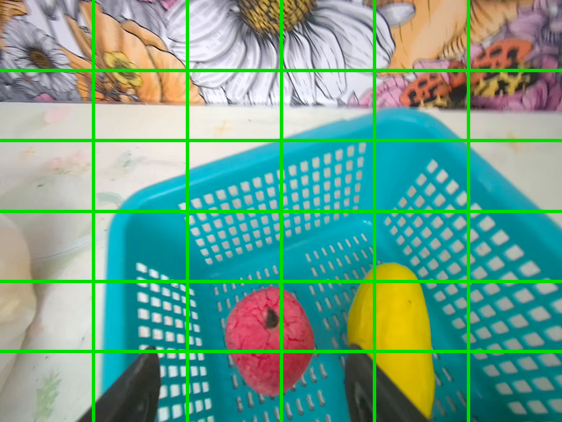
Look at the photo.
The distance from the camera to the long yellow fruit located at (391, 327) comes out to 17 centimeters.
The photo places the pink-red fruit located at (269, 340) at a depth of 17 centimeters.
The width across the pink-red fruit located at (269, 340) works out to 6 centimeters.
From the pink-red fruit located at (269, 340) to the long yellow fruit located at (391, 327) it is 8 centimeters.
